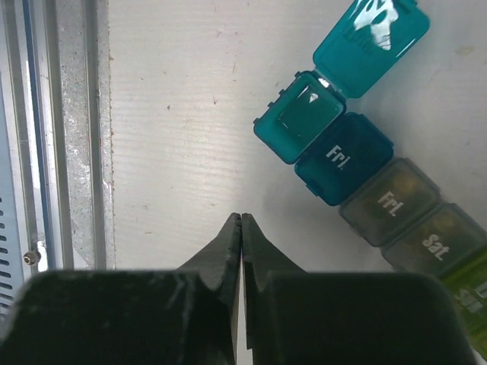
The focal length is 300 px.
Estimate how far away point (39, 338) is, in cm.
3.0
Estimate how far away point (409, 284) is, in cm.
3.4
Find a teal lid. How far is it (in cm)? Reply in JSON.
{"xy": [376, 30], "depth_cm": 11.4}
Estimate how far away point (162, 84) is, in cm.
17.3
